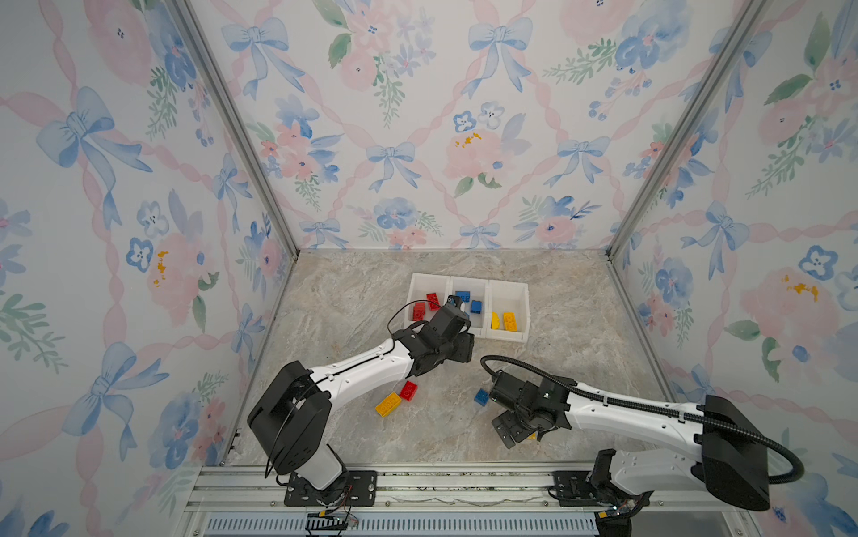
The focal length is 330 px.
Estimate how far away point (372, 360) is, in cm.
53.9
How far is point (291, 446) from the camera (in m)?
0.430
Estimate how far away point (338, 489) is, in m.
0.655
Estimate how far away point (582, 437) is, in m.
0.829
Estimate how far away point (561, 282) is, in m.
1.149
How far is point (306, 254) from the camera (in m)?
1.232
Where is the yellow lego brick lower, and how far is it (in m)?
(391, 402), 0.867 m
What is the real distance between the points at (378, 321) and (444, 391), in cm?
30.2
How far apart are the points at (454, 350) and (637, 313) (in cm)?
74.4
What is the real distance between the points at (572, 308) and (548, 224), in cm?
31.5
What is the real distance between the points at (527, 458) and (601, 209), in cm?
82.2
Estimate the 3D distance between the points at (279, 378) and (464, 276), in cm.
78.4
